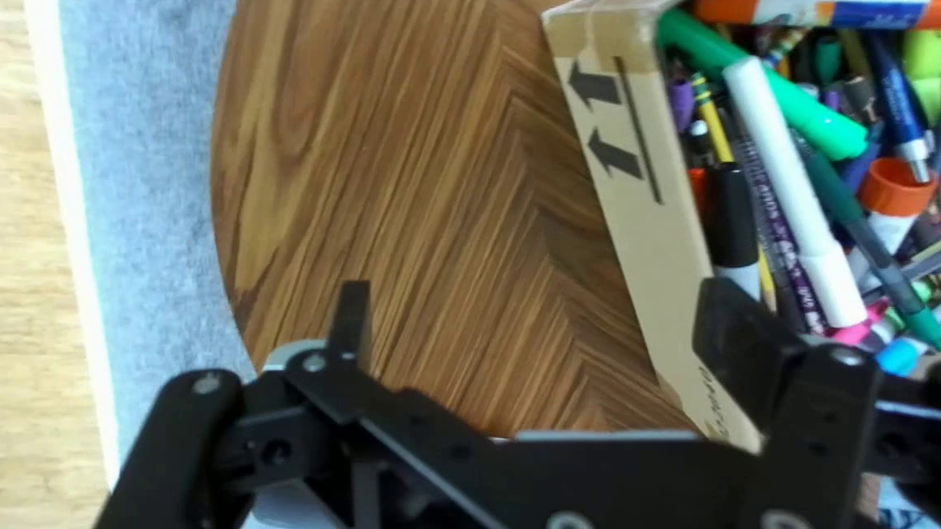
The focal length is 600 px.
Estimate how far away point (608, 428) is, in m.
0.373
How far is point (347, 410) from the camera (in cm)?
9.7
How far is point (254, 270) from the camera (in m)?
0.318
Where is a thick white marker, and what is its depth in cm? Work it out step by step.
Position in the image: (793, 192)
Opposite edges: (741, 62), (848, 325)
Apparent size = √((848 - 741)² + (325 - 62)²) = 284 px
Actual size ≈ 13.2 cm
Depth = focal length · actual size / apparent size = 600 · 13.2 / 284 = 27.9 cm
